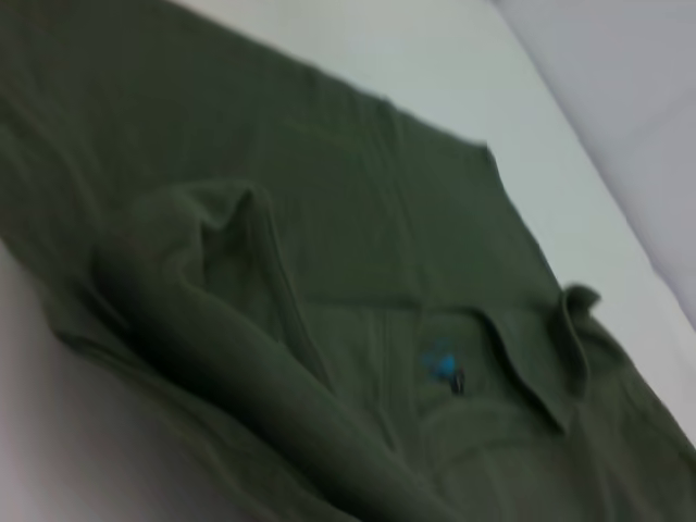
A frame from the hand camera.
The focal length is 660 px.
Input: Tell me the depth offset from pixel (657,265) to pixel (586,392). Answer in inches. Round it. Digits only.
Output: -16
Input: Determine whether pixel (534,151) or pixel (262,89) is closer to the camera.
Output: pixel (262,89)
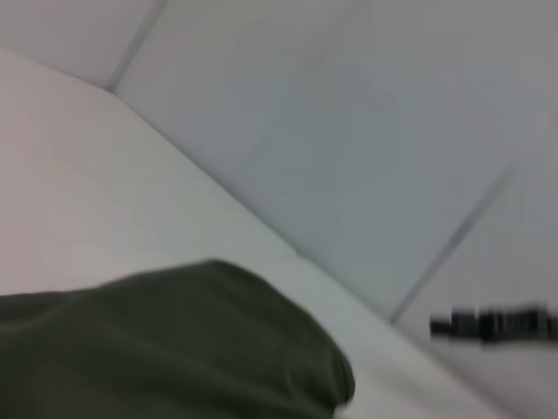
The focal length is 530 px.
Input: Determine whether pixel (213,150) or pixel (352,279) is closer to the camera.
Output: pixel (352,279)
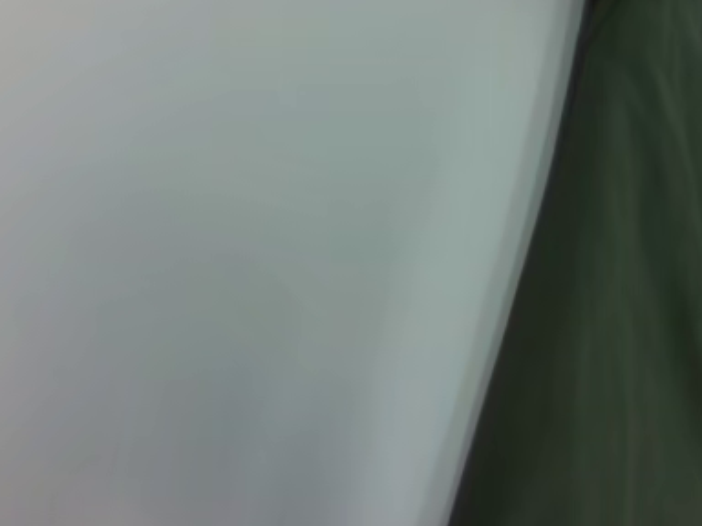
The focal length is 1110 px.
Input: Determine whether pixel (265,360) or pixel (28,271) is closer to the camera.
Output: pixel (28,271)
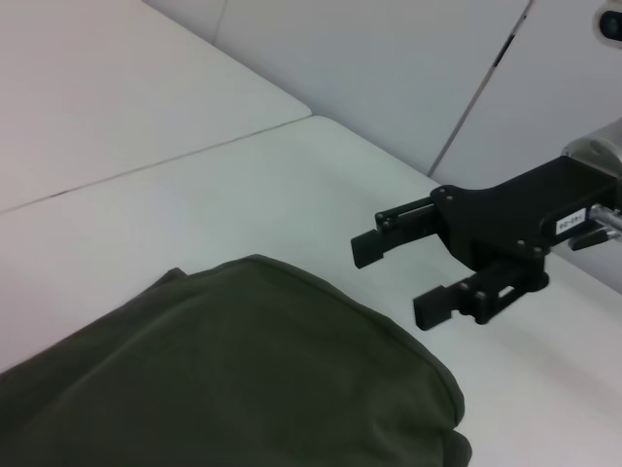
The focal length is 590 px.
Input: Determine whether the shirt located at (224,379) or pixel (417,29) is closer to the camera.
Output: shirt located at (224,379)
